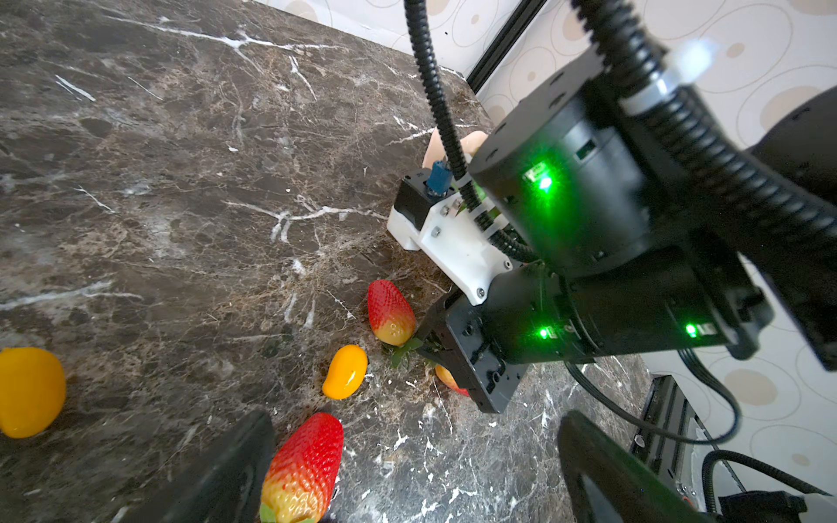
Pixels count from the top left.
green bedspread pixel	not in frame
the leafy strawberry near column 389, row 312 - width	37 millimetres
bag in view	false
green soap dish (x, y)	not in this picture
